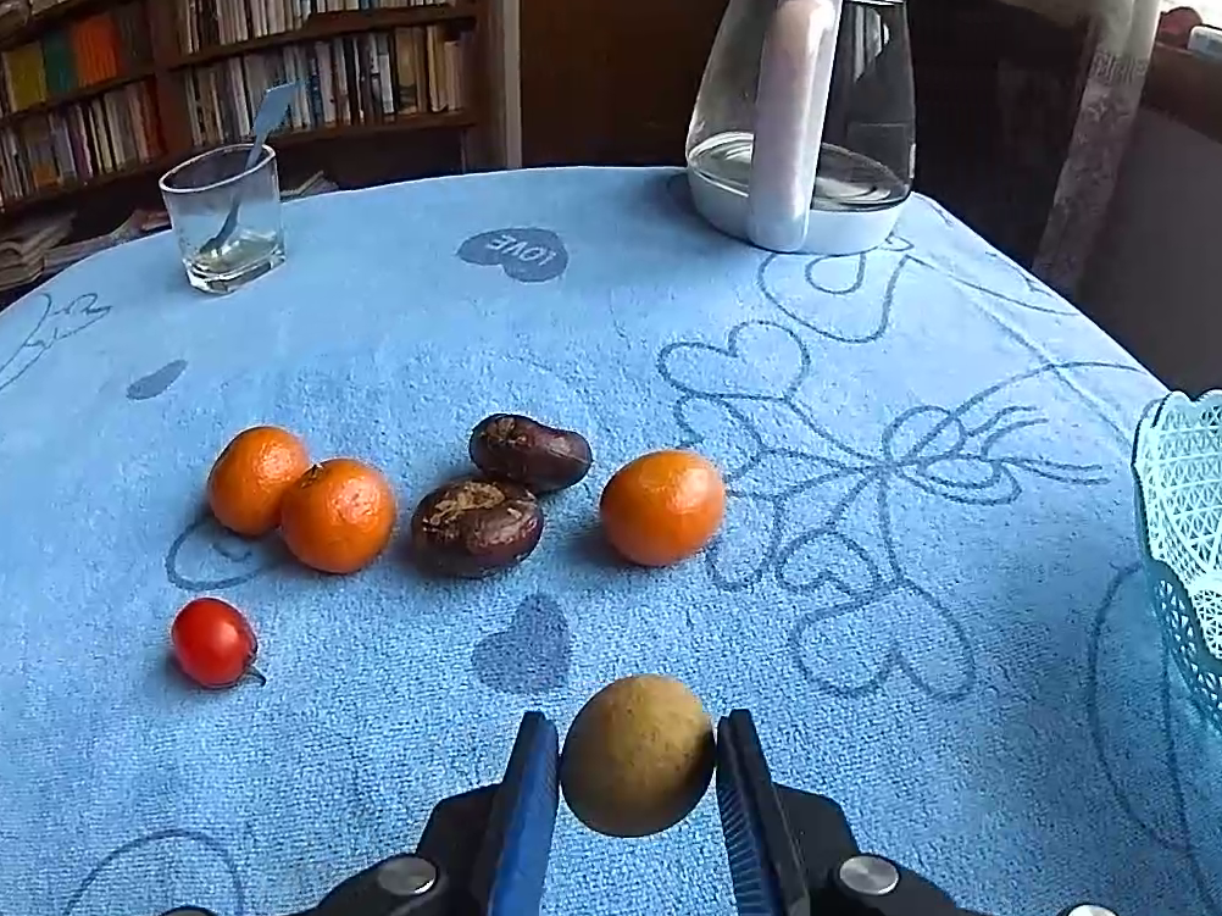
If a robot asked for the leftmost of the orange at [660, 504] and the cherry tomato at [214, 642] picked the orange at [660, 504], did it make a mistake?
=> yes
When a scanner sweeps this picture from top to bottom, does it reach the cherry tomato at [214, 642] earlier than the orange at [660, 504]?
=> no
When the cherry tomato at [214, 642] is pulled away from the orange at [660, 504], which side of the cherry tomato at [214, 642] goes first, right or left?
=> left
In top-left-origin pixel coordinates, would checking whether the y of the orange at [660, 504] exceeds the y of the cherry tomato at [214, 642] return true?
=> no
